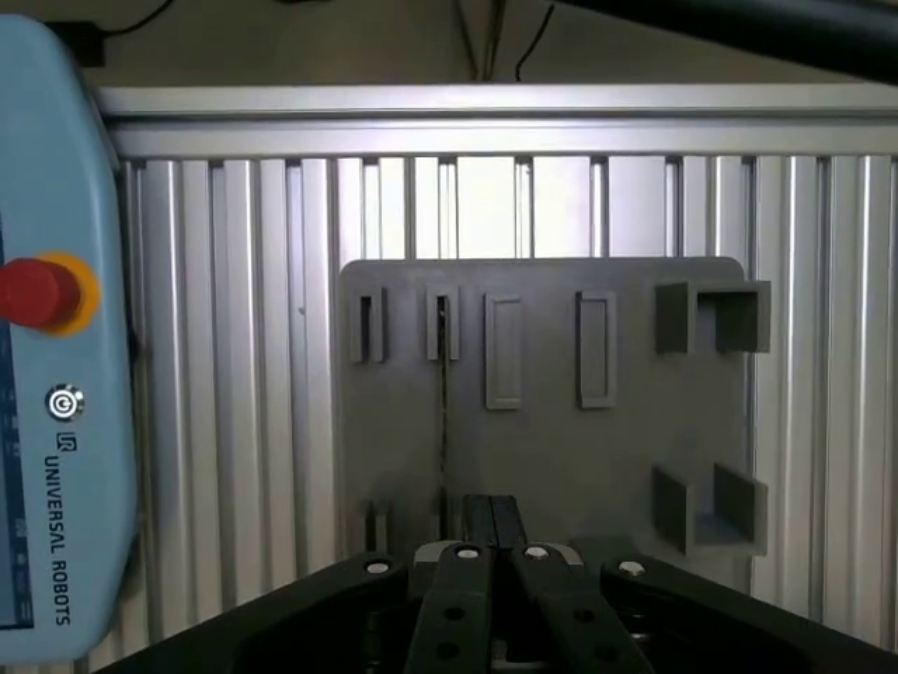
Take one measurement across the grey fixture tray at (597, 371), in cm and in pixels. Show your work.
Actual span ≈ 21.1 cm
Opposite edges: (338, 410), (744, 410)
Span in the image = 744 - 338 = 406 px
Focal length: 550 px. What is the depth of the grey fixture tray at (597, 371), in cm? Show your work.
Depth = focal length · actual span / span in the image = 550 · 21.1 / 406 = 28.6 cm
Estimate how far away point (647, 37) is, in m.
1.107
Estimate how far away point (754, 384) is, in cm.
29.5
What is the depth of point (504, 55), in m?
1.121
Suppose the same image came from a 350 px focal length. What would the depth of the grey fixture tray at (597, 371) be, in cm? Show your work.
Depth = focal length · actual span / span in the image = 350 · 21.1 / 406 = 18.2 cm
